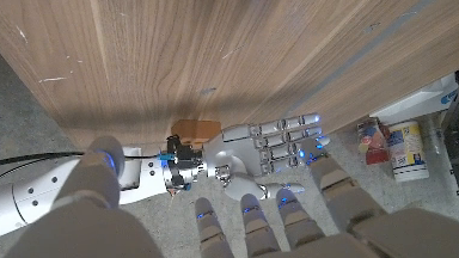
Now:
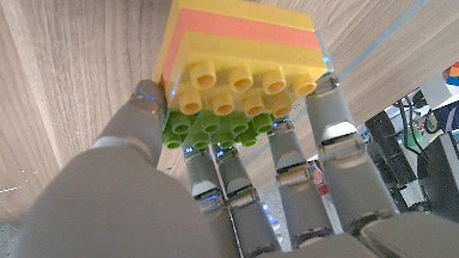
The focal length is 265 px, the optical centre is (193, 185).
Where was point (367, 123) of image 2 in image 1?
[457, 74]
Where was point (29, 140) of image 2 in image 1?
[74, 14]
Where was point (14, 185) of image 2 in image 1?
[60, 75]
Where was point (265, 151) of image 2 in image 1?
[323, 89]
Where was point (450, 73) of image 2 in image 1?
out of view
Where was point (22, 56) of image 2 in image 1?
out of view
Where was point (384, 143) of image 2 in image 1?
out of view
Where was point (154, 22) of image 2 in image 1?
out of view
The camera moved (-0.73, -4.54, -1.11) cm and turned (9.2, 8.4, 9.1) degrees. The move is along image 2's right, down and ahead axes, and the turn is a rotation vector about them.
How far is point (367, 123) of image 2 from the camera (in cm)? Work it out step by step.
In image 1: (457, 74)
Lens distortion: small, but non-square pixels can throw off triangulation
Depth ≈ 62.0 cm
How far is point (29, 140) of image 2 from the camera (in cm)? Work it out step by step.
In image 1: (74, 14)
Lens distortion: small, but non-square pixels can throw off triangulation
Depth ≈ 26.3 cm
